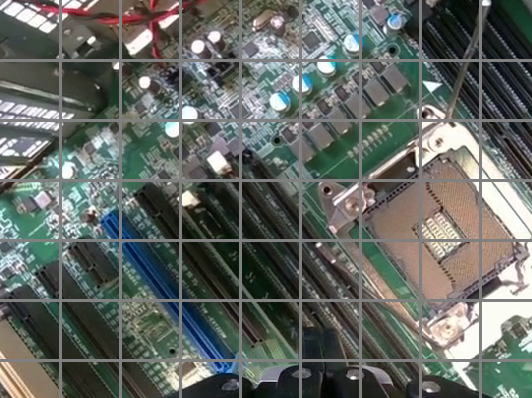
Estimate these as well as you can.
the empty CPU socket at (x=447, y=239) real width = 2 inches
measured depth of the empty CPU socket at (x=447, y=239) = 8 inches
